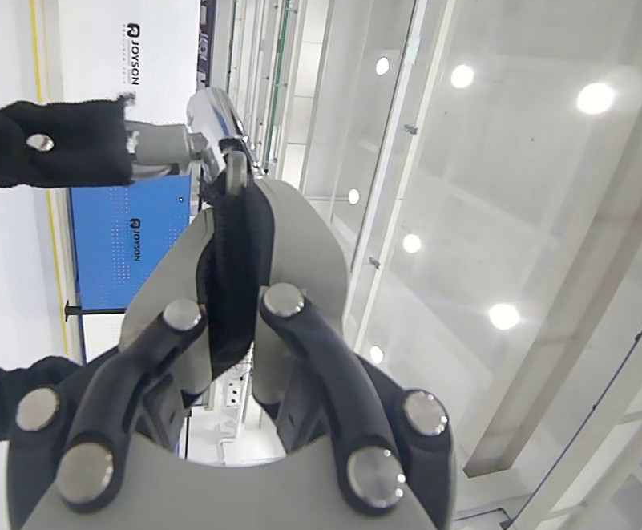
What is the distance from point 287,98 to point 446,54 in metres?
1.90

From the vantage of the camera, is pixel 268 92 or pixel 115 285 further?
pixel 268 92

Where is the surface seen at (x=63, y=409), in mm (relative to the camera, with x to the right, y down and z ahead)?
(-47, 27, 66)

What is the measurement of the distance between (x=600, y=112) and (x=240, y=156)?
13.428 feet

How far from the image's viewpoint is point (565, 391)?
14.011ft

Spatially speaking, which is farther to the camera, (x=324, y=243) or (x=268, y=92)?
(x=268, y=92)

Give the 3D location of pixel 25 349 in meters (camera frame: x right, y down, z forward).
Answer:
(-1.756, 0.532, 2.093)

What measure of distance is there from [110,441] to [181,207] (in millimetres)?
2999

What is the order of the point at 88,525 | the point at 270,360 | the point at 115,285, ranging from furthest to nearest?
the point at 115,285 > the point at 270,360 > the point at 88,525

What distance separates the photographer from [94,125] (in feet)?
0.36

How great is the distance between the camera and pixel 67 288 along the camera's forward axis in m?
2.94

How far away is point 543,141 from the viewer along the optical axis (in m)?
3.61

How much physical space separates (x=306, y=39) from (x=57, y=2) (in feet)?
10.38

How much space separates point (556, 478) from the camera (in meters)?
4.02

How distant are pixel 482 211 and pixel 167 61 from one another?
333.6 cm

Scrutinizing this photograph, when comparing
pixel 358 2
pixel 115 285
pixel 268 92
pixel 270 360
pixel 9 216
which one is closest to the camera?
pixel 270 360

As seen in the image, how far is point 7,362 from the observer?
1869mm

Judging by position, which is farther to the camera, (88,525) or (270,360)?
(270,360)

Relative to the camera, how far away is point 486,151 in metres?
3.94

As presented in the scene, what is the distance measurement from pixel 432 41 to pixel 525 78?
2.857 ft

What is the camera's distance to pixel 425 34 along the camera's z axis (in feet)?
11.59

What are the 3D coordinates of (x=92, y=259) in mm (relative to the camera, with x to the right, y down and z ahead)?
(-1838, -14, 2880)

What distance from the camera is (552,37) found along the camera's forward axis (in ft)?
10.67
